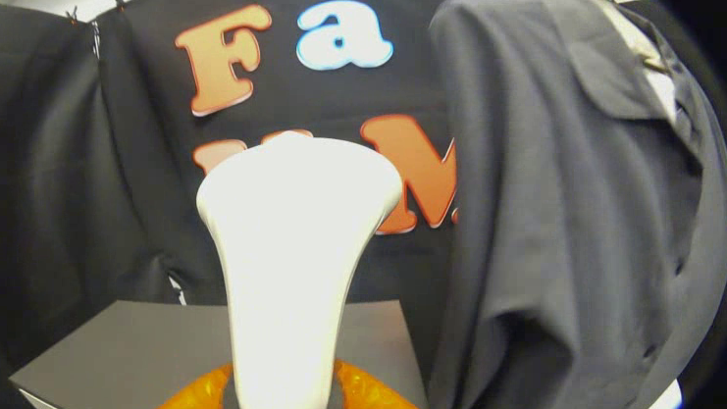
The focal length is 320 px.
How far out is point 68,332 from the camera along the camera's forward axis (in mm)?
494

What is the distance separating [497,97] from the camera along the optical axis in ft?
0.622

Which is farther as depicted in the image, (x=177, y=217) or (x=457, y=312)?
(x=177, y=217)

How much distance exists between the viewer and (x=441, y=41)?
0.738ft

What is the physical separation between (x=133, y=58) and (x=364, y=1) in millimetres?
760

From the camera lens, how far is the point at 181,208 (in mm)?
896

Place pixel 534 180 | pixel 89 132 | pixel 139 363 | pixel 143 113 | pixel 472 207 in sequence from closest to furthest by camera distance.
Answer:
pixel 534 180
pixel 472 207
pixel 139 363
pixel 89 132
pixel 143 113

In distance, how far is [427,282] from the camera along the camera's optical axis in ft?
2.789

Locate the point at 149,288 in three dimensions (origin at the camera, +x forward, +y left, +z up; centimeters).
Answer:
(84.1, 68.5, -31.0)

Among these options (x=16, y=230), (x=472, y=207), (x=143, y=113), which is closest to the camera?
(x=472, y=207)

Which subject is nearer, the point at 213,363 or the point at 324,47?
the point at 213,363

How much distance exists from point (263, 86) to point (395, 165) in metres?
0.430

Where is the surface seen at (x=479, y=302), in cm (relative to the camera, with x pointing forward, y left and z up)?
(21.2, -8.7, -7.6)

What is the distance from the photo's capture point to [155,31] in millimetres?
745

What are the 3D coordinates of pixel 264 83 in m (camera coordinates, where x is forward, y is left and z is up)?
(0.801, 0.250, 0.389)

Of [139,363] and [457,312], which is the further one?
[139,363]

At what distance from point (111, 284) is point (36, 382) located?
2.006 feet

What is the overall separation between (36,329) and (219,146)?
0.766m

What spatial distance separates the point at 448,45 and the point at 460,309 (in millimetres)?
227

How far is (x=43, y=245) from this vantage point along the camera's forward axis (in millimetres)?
493

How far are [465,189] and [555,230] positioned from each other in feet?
0.258

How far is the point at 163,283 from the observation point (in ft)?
2.962

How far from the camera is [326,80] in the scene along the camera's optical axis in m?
0.801
